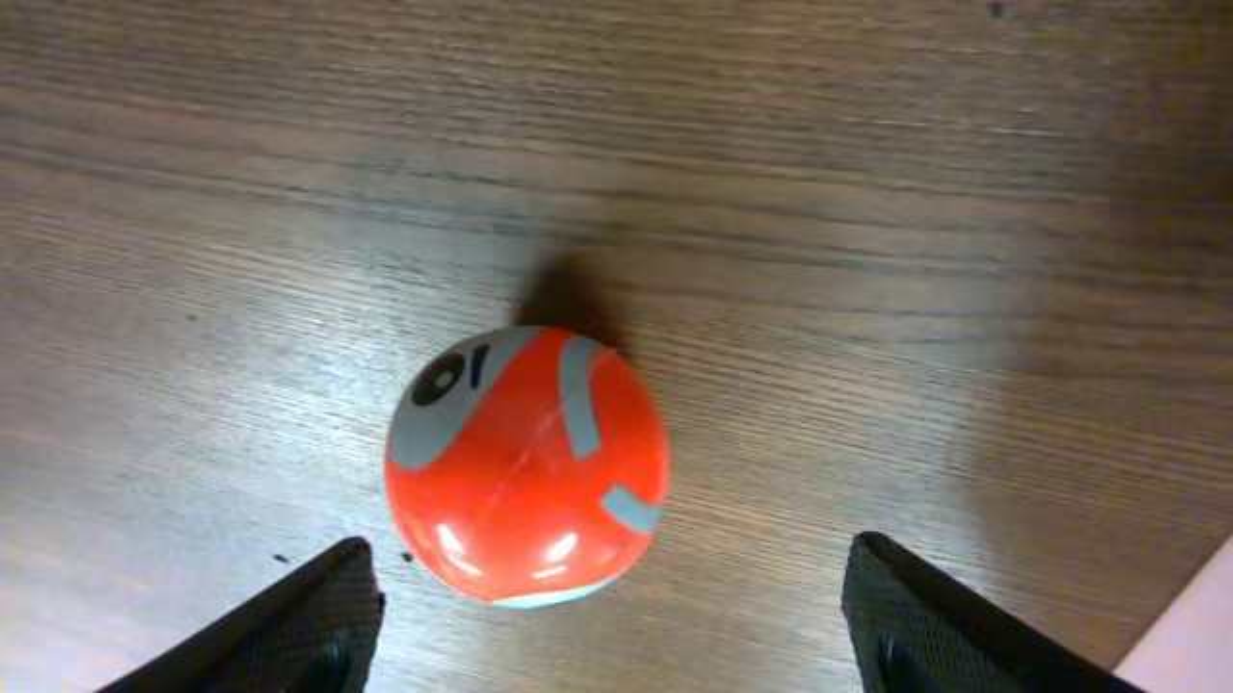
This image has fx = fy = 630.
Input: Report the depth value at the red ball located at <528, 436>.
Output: about 11.3cm
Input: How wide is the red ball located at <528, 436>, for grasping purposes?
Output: about 5.6cm
